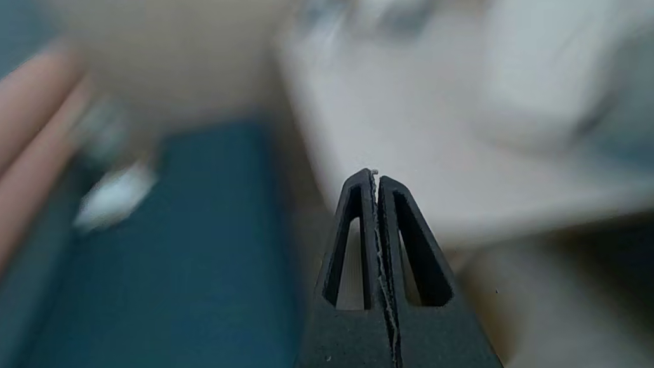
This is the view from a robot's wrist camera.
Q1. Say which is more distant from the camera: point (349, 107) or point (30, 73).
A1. The more distant is point (30, 73).

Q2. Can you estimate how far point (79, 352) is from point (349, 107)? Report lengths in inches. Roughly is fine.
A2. It comes to 25 inches.

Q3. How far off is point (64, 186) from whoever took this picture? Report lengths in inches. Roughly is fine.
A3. Maybe 40 inches.

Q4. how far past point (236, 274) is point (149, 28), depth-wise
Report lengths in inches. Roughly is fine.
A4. About 19 inches further away.

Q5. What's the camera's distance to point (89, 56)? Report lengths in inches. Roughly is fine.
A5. It's 51 inches away.

